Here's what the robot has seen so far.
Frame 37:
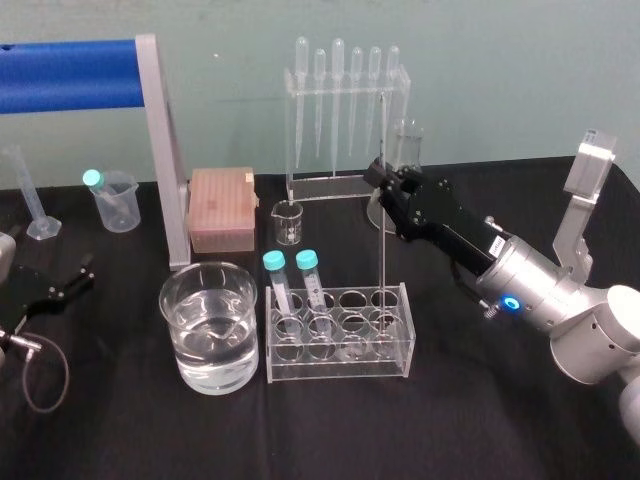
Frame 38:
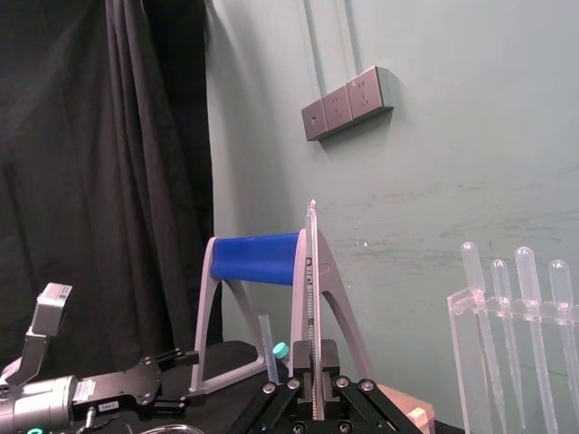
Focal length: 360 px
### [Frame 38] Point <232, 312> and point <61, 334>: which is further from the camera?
point <232, 312>

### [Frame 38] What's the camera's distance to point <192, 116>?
about 1.33 metres

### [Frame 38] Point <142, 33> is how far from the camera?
about 1.04 metres

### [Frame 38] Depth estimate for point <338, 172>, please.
about 0.92 metres

